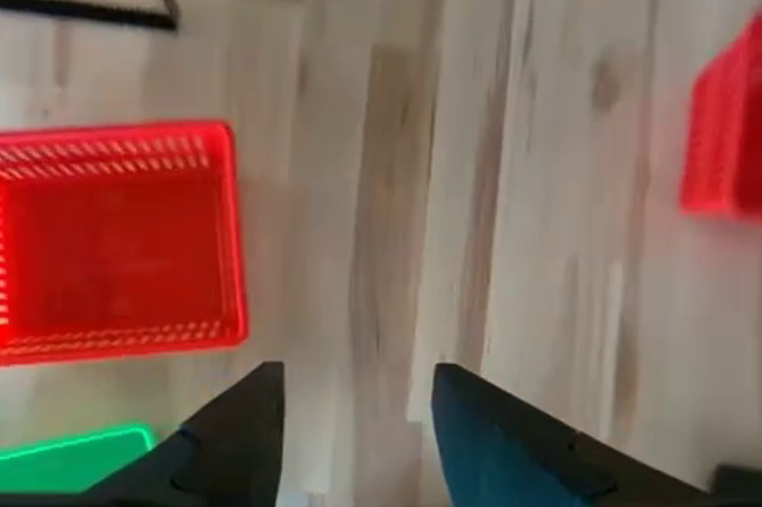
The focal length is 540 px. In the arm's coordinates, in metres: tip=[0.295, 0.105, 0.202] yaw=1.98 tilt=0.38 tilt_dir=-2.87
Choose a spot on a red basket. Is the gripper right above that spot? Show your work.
Red basket: at (85, 241)
Where the gripper would land: (318, 338)
Error right in the picture ≈ -0.137 m
Error up in the picture ≈ 0.057 m
Picture right, in the arm's axes = (cos(yaw), sin(yaw)) = (cos(1.98), sin(1.98)) = (-0.398, 0.917)
Picture up, in the arm's axes = (-sin(yaw), cos(yaw)) = (-0.917, -0.398)
Move = error right * picture right + error up * picture up = -0.137 * (-0.398, 0.917) + 0.057 * (-0.917, -0.398) = (0.002, -0.148) m
Target = tip + move = (0.295, 0.105) + (0.002, -0.148) = (0.297, -0.043) m
Distance to move = sqrt(0.002^2 + (-0.148)^2) = 0.148 m
Lined up (within 0.02 m)? 0.148 >= 0.02, so no
